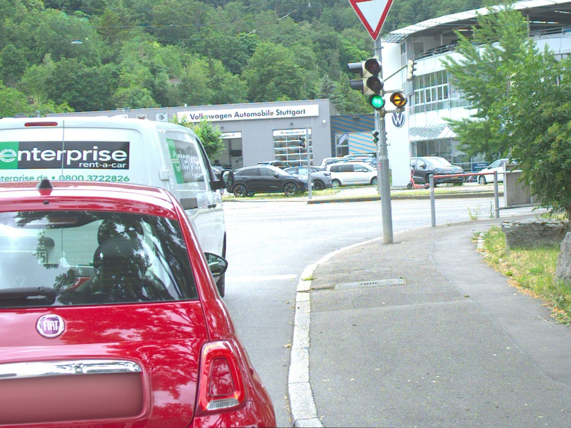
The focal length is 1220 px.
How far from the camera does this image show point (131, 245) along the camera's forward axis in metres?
5.00

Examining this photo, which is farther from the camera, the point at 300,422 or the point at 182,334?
the point at 300,422

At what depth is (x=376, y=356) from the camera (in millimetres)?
9214

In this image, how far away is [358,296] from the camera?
12729 mm

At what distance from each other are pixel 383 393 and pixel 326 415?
0.63 m

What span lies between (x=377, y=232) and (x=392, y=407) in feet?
53.2

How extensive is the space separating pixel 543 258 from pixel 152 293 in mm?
10653

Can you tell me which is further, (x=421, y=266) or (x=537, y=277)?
(x=421, y=266)

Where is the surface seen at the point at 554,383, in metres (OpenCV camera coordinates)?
(1.75, 1.10, 7.93)

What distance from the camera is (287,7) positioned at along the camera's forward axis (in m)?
36.8

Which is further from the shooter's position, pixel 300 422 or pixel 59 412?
pixel 300 422

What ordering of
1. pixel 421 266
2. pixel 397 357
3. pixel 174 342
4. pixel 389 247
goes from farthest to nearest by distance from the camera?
pixel 389 247, pixel 421 266, pixel 397 357, pixel 174 342

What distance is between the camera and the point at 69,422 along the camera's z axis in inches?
161

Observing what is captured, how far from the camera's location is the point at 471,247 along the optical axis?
57.3 feet

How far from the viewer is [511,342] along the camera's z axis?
9.49m

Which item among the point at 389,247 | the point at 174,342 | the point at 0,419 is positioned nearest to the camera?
the point at 0,419

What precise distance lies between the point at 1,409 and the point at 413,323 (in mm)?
6946

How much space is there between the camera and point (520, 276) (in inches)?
525

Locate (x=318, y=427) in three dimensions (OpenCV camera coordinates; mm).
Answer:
(192, 1227, 7076)

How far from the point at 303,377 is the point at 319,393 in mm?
685

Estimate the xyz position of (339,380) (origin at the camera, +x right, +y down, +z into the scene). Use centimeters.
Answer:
(38, 114, 845)

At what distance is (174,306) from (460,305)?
25.2ft

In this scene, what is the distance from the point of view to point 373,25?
762 inches
